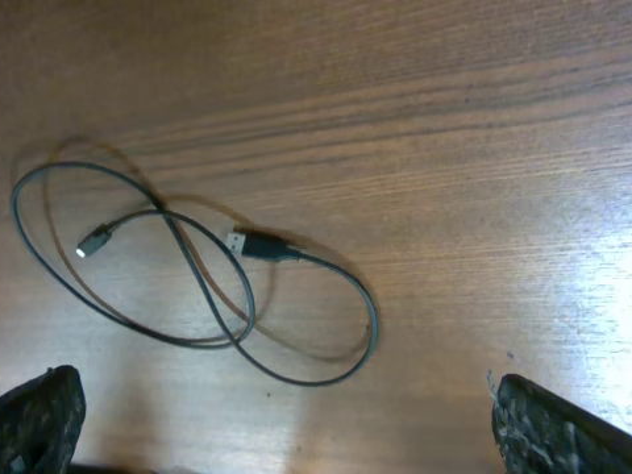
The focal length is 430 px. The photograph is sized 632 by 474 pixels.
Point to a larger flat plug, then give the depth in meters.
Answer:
(257,246), 0.273 meters

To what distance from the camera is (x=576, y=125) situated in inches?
8.21

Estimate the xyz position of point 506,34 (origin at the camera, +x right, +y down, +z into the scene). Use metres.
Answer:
(0.086, -0.092, 0.198)

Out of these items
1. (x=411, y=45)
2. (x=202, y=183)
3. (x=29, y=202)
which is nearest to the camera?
(x=411, y=45)

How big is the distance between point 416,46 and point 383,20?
0.066 feet

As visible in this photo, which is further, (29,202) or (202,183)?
(29,202)

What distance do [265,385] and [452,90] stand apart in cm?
25.4

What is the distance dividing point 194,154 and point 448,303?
183 millimetres

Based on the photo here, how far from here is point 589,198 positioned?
0.22m

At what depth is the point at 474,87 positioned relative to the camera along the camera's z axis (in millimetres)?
211

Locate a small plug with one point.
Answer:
(91, 242)

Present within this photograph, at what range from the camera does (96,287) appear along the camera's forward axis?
33.8cm

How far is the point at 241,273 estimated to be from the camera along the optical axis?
29.4 cm

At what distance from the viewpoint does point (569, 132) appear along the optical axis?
0.690ft

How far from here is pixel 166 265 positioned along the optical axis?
30.9 centimetres

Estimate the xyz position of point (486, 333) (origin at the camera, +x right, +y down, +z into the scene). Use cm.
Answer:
(10.6, 6.0, 27.2)

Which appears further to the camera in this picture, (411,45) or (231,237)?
(231,237)

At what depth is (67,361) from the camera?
0.39m

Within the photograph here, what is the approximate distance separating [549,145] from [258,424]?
0.30 meters
